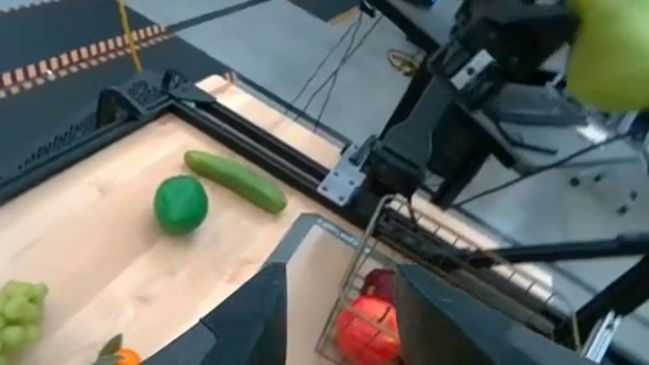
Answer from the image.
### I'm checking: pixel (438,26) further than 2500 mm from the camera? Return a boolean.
false

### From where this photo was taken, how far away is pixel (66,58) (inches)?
Pixel (66,58) sits about 84.1 in away.

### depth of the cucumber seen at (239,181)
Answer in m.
It's roughly 0.672 m from the lens.

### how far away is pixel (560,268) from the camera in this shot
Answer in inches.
Approximately 101.7 in.

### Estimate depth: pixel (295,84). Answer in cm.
290.7 cm from the camera.

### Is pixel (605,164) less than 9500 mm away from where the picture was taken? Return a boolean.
true

